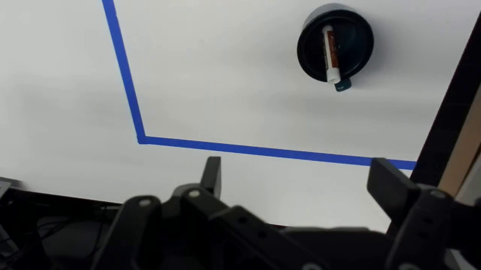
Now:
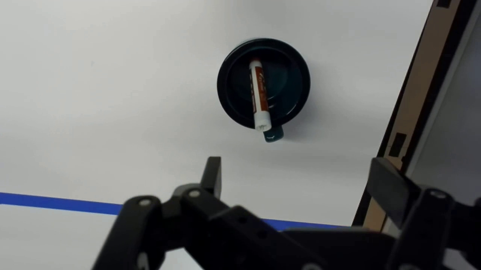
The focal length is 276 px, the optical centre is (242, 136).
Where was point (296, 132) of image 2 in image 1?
[364, 79]
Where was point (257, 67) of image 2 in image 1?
[328, 31]
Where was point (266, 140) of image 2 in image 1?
[337, 90]
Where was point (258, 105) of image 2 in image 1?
[330, 63]
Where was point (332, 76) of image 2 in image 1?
[398, 29]
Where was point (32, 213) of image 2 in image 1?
[167, 150]
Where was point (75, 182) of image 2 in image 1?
[193, 128]
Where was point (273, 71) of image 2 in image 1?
[342, 31]
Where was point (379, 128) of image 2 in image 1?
[446, 73]
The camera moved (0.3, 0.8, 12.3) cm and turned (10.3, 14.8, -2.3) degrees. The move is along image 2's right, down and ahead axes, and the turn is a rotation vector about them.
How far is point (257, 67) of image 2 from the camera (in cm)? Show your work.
In image 1: (328, 31)
Lens distortion: small
Without the rotation = (328, 31) rotated by (-10.3, -14.8, 2.3) degrees = (254, 90)
Shift in y = 90 - 67 = 23 px
Pixels from centre = 90 - 136 = -46 px
Depth = (focal length · move down - pixels from centre · move ahead) / shift = (276 · 0.8 - (-46) · 12.3) / 23 = (220.8 - (-565.8)) / 23 = 786.6 / 23 = 34.2 cm
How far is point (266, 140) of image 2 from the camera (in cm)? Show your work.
In image 1: (337, 90)
Lens distortion: small
Without the rotation = (337, 90) rotated by (-10.3, -14.8, 2.3) degrees = (262, 144)
Shift in x = 262 - 266 = -4 px, too small to triangulate
Depth ≈ 34.6 cm
